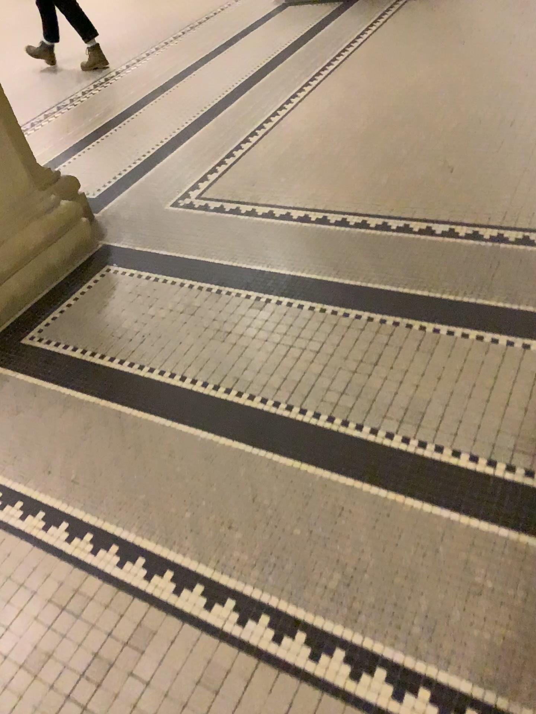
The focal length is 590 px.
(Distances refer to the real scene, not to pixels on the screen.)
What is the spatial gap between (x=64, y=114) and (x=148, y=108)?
626 mm

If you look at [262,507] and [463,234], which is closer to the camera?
[262,507]

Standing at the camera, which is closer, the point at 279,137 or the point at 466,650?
the point at 466,650

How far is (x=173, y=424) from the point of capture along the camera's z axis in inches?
64.4

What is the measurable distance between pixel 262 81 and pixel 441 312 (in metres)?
2.53

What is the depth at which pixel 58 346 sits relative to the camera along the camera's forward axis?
1.99 meters

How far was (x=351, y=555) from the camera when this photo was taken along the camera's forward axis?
124cm

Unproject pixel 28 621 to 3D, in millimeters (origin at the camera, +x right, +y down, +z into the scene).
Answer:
(-511, 584, 1270)

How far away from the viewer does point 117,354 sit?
1.90m

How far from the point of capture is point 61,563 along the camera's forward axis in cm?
137

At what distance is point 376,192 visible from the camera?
238 centimetres

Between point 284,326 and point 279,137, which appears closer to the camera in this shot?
point 284,326

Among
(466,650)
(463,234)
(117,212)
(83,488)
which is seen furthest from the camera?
(117,212)

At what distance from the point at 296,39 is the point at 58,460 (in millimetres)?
3519

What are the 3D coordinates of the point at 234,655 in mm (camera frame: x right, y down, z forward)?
(-62, 590, 1142)

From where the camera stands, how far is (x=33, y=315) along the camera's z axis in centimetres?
217

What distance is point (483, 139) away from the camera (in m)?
2.58

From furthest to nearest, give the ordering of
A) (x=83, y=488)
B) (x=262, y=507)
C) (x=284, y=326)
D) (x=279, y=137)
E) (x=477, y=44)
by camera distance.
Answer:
1. (x=477, y=44)
2. (x=279, y=137)
3. (x=284, y=326)
4. (x=83, y=488)
5. (x=262, y=507)

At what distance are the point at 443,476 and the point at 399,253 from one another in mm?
926

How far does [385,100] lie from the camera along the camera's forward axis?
3111 millimetres

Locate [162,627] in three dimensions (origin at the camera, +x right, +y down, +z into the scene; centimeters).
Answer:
(-21, 57, 121)

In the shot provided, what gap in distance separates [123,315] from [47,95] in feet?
9.72

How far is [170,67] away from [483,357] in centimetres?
368
